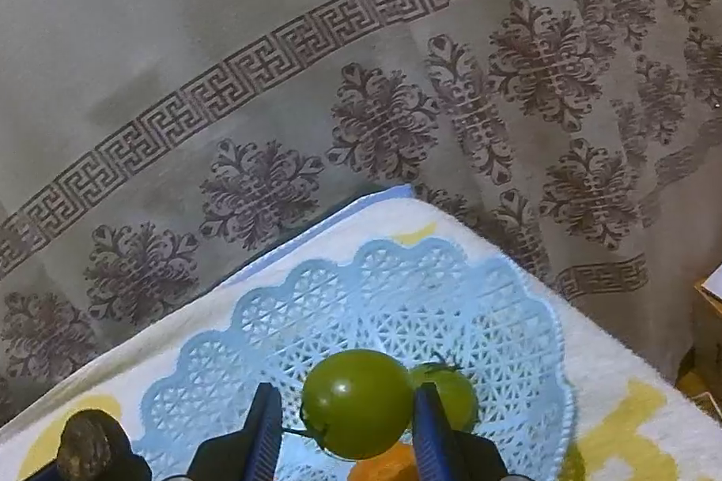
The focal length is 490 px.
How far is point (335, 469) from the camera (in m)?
0.219
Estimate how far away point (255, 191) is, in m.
0.494
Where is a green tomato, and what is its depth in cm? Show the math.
Position in the image: (358, 395)
Endpoints: (356, 349), (356, 460)
Apparent size = 460 - 349 = 111 px
True size ~ 2.9 cm
Depth = focal length * true size / apparent size = 490 * 2.9 / 111 = 12.8 cm
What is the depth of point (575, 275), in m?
0.552
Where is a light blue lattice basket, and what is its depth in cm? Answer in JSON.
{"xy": [420, 302], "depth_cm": 24.4}
